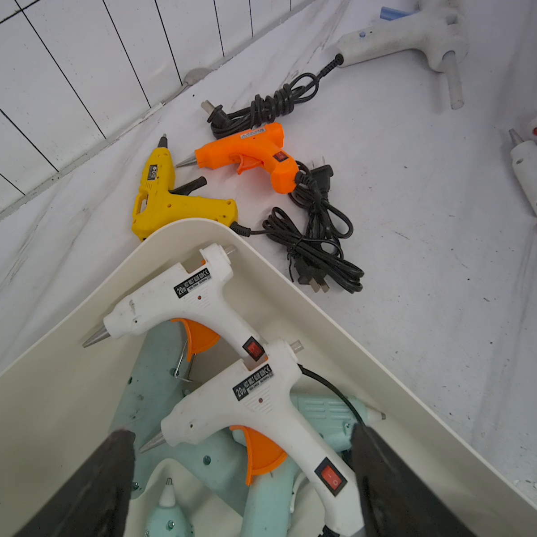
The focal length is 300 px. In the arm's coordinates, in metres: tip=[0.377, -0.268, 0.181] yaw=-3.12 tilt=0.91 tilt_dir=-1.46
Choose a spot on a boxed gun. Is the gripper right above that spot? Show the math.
Boxed gun: pixel (207, 414)
Where the gripper would land: (251, 428)
Offset right in the image ≈ -0.028 m
Offset up in the image ≈ 0.008 m
Image right, in the arm's axes = (cos(yaw), sin(yaw)) = (cos(-3.12), sin(-3.12)) = (-1.000, -0.022)
Image up, in the arm's axes = (-sin(yaw), cos(yaw)) = (0.022, -1.000)
Move = offset right × image right + offset up × image up = -0.028 × (-1.000, -0.022) + 0.008 × (0.022, -1.000) = (0.028, -0.007) m
Goal = tip + move = (0.377, -0.268) + (0.028, -0.007) = (0.405, -0.275) m
Distance to move = √(0.028² + (-0.007)²) = 0.029 m
Lined up (within 0.02 m)? 0.029 ≥ 0.02, so no
